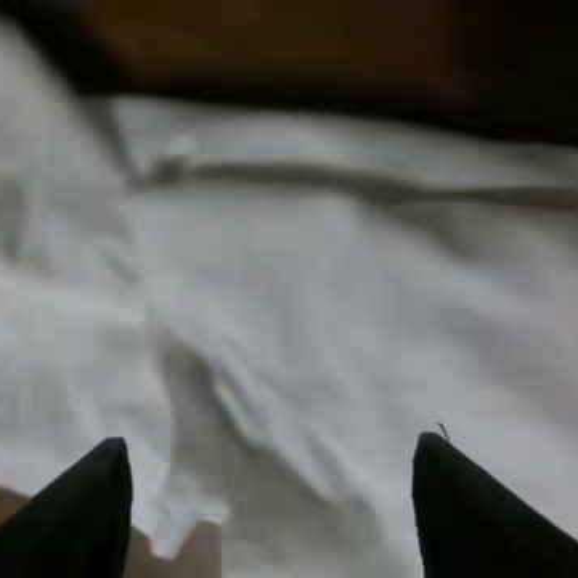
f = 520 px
Q1. Tell me the sideways offset of the white cloth located at 252,289 relative to the end effector.
A1. left 0.3 inches

Q2. Is the gripper going to be short of the white cloth located at 252,289 even after moving 3 inches in the direction it points?
Options: No | Yes
A2. Yes

